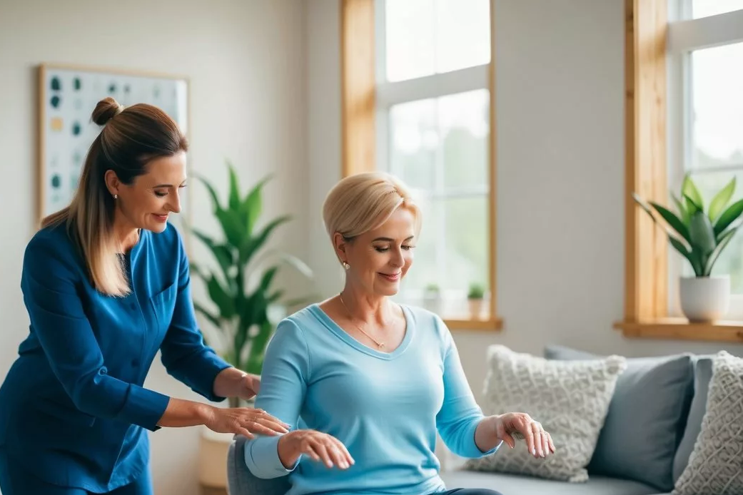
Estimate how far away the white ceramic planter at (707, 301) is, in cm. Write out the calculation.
Endpoints: (679, 296), (729, 296)
Physical span ≈ 17.1 cm
Span in the image = 729 − 679 = 50 px
Focal length ≈ 1030 px
Depth = focal length × physical span ÷ span in the image = 1030 × 17.1 ÷ 50 = 352.3 cm
